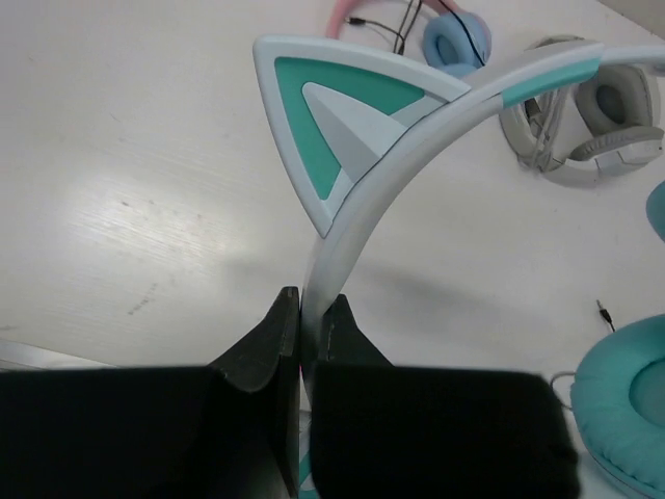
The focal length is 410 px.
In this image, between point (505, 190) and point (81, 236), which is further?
point (505, 190)

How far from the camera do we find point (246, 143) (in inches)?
18.28

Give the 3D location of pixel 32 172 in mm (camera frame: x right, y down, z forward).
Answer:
(-301, -81, 405)

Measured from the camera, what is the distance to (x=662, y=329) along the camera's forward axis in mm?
168

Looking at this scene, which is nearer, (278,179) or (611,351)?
(611,351)

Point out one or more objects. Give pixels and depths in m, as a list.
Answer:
- cat ear (343, 114): 0.106 m

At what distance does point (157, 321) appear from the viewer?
16.78 inches

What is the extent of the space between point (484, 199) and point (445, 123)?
0.477 m

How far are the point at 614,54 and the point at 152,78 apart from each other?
0.455 meters

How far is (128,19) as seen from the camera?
439mm

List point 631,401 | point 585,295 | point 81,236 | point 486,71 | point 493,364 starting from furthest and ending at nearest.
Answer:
point 585,295, point 493,364, point 81,236, point 631,401, point 486,71

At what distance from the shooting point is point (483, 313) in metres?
0.531

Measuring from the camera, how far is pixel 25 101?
16.04 inches

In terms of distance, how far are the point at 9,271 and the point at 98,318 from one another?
92 millimetres

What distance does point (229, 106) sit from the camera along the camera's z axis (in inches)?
18.19

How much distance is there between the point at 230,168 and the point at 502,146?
0.366 m

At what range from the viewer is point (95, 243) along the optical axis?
16.35 inches

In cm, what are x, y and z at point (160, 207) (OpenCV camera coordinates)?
(-18.4, -4.9, 43.5)
